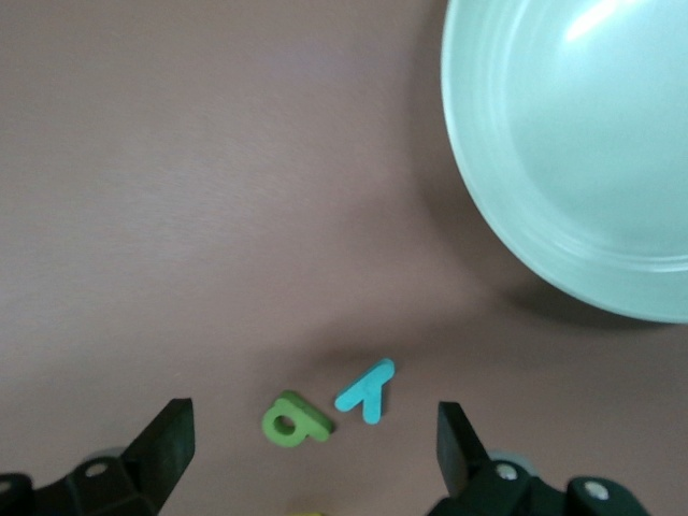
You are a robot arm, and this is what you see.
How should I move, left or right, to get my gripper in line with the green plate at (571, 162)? right
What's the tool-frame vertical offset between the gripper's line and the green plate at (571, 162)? 99 millimeters up
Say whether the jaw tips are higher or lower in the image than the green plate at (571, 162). lower
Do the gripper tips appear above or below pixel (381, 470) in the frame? above
